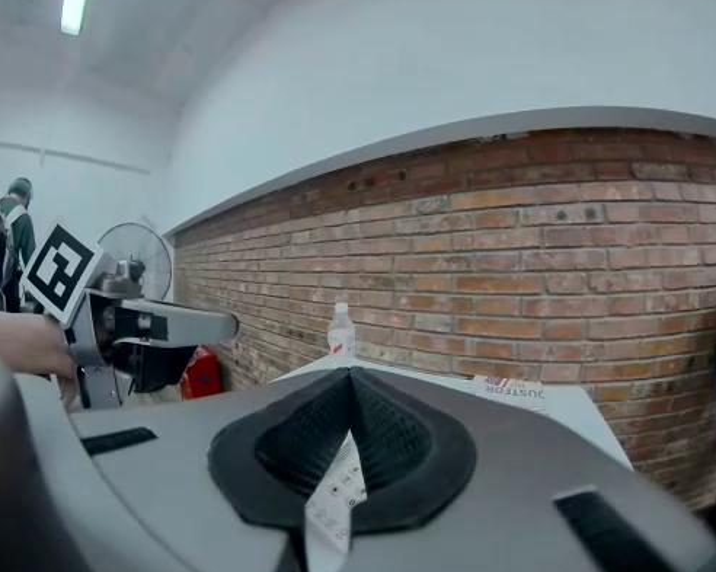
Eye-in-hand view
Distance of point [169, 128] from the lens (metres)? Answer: Maybe 1.794 metres.
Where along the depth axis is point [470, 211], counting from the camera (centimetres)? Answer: Depth: 56.1 centimetres.
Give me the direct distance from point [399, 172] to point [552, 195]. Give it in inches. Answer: My estimate is 18.1 inches.
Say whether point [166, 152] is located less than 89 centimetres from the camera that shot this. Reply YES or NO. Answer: NO
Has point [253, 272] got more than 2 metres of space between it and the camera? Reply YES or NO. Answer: NO
